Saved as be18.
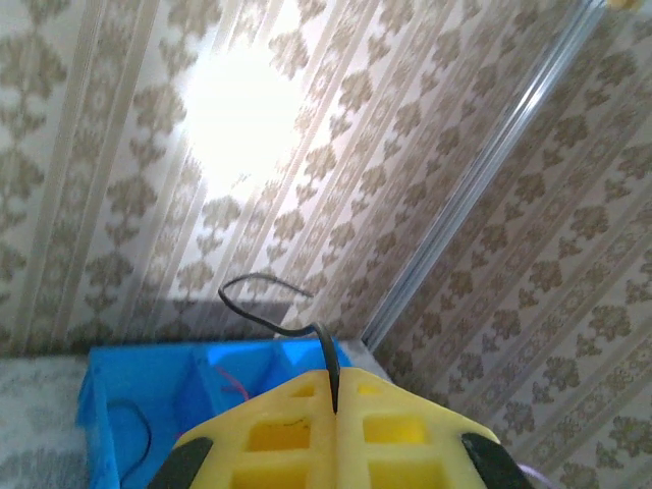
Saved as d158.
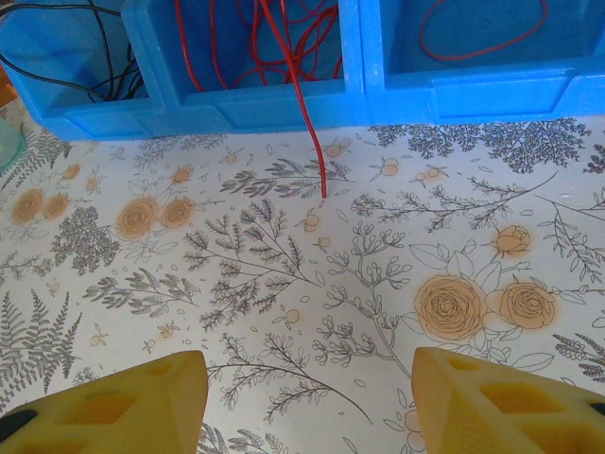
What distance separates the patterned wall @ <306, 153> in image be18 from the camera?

686mm

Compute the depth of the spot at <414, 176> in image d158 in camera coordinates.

258mm

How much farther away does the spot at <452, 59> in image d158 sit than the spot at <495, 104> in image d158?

64mm

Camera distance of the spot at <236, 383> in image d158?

235mm

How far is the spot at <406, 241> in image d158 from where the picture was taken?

241mm

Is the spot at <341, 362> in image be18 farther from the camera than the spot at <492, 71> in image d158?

yes

